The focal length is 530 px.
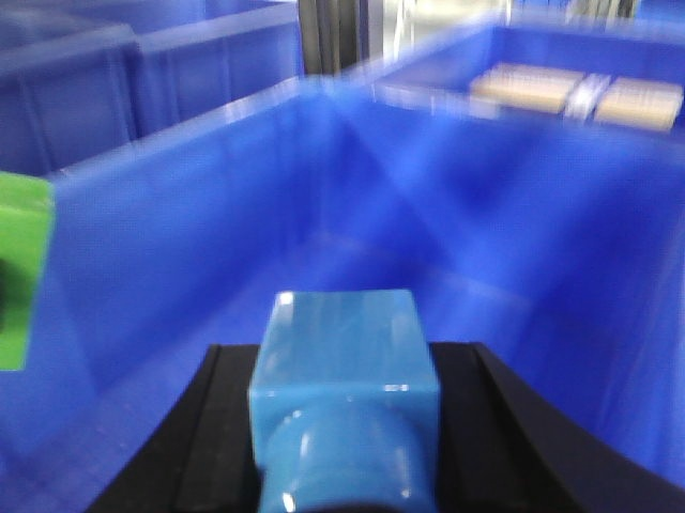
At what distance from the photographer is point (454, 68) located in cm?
69.5

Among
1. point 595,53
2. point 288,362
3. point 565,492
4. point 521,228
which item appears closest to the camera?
point 565,492

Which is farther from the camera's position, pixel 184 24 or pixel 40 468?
pixel 184 24

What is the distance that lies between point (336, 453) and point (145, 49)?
59.6cm

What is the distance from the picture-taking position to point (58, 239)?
293 mm

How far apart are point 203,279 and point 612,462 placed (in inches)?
14.53

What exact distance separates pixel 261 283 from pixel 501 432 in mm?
395

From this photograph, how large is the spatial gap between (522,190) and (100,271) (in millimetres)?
303

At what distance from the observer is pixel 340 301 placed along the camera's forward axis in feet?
0.353

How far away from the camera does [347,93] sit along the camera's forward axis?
0.449m

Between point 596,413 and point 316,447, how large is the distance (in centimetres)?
37.3

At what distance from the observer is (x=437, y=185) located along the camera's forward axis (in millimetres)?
448

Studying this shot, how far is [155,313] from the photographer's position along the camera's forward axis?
1.209 ft

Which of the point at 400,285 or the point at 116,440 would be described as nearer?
the point at 116,440

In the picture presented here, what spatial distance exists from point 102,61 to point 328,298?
1.783ft

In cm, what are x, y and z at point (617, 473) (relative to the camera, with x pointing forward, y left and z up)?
(6.9, -3.6, -3.0)

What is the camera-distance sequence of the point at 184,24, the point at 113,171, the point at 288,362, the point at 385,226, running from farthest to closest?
the point at 184,24 → the point at 385,226 → the point at 113,171 → the point at 288,362

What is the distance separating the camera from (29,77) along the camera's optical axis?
494 millimetres

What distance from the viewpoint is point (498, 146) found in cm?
40.4

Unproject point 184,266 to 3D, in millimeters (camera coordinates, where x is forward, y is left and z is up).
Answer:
(385, 113, -20)

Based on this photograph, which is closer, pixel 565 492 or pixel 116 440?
pixel 565 492

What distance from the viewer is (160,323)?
37.6cm

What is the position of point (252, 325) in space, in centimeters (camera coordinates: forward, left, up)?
(44.9, 7.5, -7.3)
